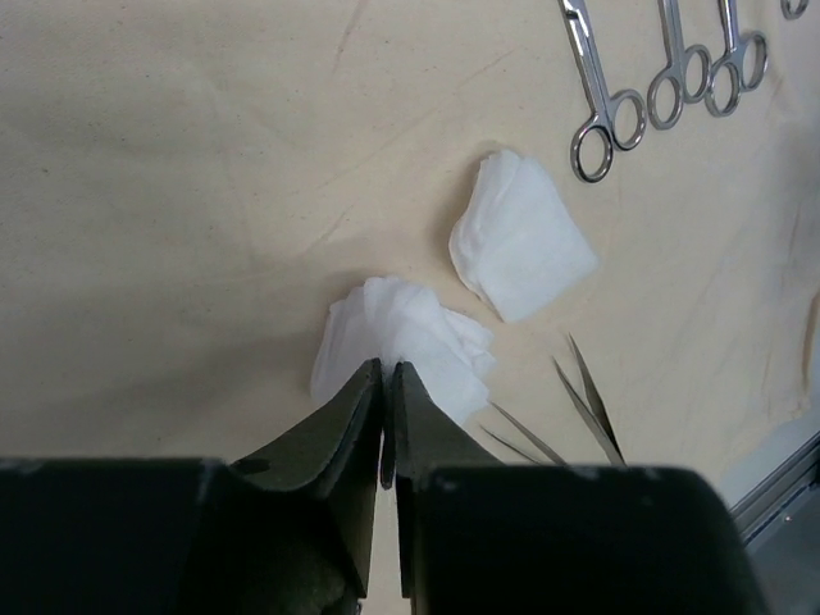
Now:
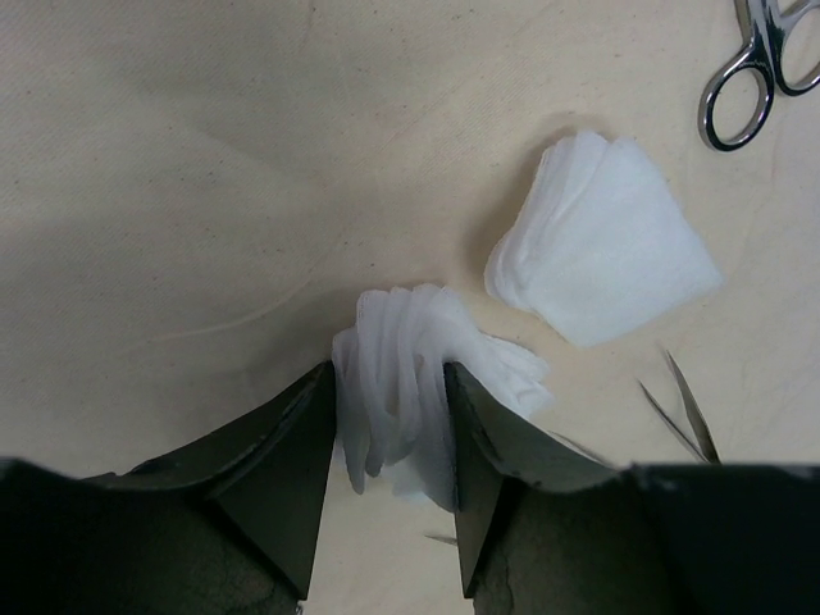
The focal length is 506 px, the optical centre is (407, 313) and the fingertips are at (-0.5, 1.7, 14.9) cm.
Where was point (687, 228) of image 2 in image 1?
[572, 224]
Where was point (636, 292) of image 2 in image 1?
[545, 271]
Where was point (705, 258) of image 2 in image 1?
[586, 246]
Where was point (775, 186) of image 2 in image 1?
[622, 211]
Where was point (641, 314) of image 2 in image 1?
[549, 290]
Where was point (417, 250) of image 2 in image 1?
[397, 229]
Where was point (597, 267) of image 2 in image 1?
[521, 247]
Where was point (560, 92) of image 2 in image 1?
[488, 127]
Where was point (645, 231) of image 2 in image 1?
[548, 223]
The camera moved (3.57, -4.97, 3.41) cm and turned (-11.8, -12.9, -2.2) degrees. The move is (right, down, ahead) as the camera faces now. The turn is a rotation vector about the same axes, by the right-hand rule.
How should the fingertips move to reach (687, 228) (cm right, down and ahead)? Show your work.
Match in image 1: (572, 224)
Lens distortion: small
Corrected for the turn = (572, 224) rotated by (11.8, 12.9, 2.2) degrees = (733, 103)
Disparity in y = 103 - 228 = -125 px
Pixels from centre = 103 - 313 = -210 px
Depth = (focal length * move down - pixels from centre * move ahead) / disparity = (506 * (-4.97) - (-210) * 3.41) / (-125) = (-2514.82 - (-716.1)) / (-125) = -1798.72 / (-125) = 14.4 cm
Right of the camera = (x - centre x) * depth / focal length = (687 - 407) * 14.4 / 506 = 8.0 cm
Down from the camera = (y - centre y) * depth / focal length = (228 - 313) * 14.4 / 506 = -2.4 cm
From the fingertips = (right, down, depth) - fingertips = (8.0, -2.4, 14.4) - (-0.5, 1.7, 14.9) = (8.5, -4.1, -0.5) cm
Between the fingers? no
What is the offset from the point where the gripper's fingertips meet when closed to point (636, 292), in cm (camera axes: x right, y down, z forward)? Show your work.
Match in image 1: (545, 271)
Lens distortion: small
Corrected for the turn = (545, 271) rotated by (11.8, 12.9, 2.2) degrees = (691, 161)
Disparity in y = 161 - 292 = -131 px
Pixels from centre = 161 - 313 = -152 px
Depth = (focal length * move down - pixels from centre * move ahead) / disparity = (506 * (-4.97) - (-152) * 3.41) / (-131) = (-2514.82 - (-518.32)) / (-131) = -1996.5 / (-131) = 15.2 cm
Right of the camera = (x - centre x) * depth / focal length = (636 - 407) * 15.2 / 506 = 6.9 cm
Down from the camera = (y - centre y) * depth / focal length = (292 - 313) * 15.2 / 506 = -0.6 cm
From the fingertips = (right, down, depth) - fingertips = (6.9, -0.6, 15.2) - (-0.5, 1.7, 14.9) = (7.4, -2.3, 0.3) cm
Between the fingers? no
